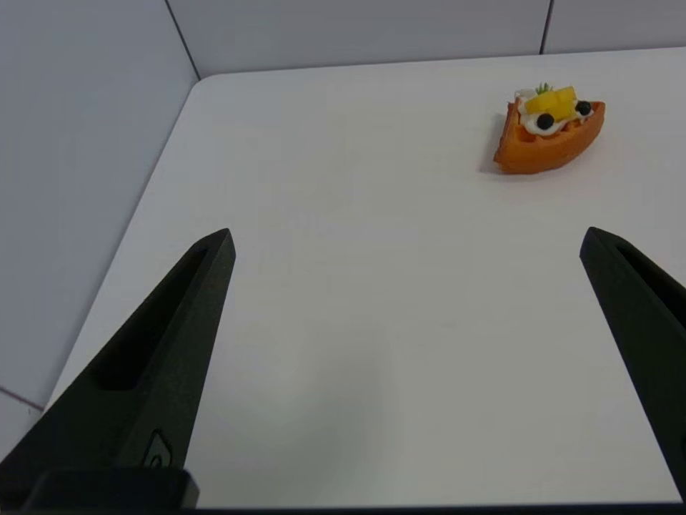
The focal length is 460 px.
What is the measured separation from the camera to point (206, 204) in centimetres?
42.6

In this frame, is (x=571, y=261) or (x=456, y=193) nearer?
(x=571, y=261)

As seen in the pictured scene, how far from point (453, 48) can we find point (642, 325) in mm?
496

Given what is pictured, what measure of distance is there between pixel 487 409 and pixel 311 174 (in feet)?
0.848

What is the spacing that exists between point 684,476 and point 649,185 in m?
0.365

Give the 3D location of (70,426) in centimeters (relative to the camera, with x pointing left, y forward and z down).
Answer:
(3.9, 6.9, 2.5)

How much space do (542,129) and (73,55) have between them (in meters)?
0.374

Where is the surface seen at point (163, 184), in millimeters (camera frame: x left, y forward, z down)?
(169, 452, -69)

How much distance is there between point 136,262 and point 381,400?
0.777ft

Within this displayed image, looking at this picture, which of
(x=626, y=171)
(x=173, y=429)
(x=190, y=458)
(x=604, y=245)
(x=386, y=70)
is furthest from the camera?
(x=386, y=70)

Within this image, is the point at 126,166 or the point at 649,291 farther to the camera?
the point at 126,166

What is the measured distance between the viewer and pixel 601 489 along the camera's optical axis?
241mm

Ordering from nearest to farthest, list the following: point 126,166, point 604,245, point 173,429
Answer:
point 173,429 < point 604,245 < point 126,166

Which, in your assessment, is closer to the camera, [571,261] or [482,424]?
[482,424]

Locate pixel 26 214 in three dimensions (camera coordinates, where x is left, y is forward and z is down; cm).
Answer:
(21.3, 32.6, -2.9)

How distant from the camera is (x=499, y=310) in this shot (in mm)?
317

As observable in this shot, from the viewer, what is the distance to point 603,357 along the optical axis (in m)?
0.285

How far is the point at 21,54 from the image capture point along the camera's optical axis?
0.328 m

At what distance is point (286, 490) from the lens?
0.268m

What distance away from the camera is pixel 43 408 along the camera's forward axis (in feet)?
1.087

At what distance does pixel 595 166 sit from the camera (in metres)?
0.387

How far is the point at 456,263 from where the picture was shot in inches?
13.68

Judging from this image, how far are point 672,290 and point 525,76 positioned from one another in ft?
1.505
